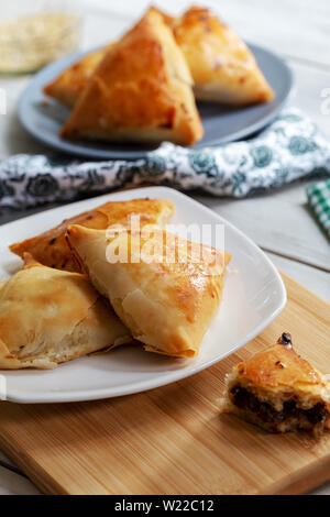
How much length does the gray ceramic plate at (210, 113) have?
221 mm
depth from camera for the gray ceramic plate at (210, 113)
945 mm
